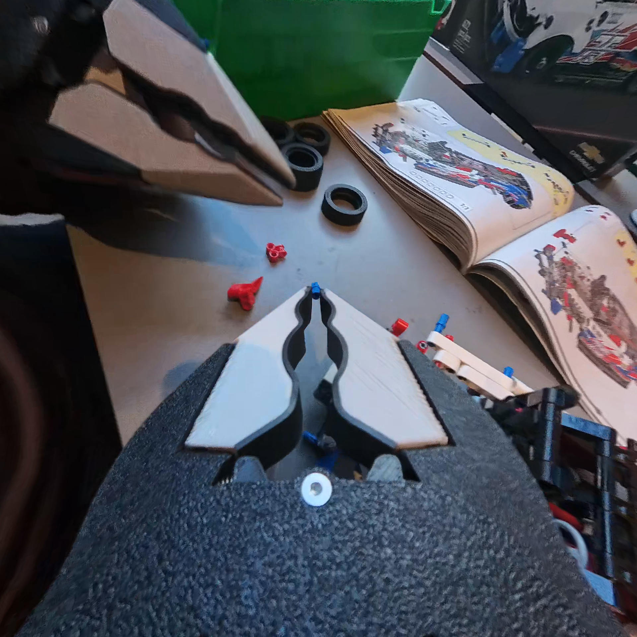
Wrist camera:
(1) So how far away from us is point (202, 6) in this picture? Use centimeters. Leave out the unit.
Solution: 25.0
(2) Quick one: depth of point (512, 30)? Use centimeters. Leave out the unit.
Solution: 43.1
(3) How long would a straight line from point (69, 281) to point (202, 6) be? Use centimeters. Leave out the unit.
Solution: 29.7
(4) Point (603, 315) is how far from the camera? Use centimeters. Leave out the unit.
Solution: 25.0
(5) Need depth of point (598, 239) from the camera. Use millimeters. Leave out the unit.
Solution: 266
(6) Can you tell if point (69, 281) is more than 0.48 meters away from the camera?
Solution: no
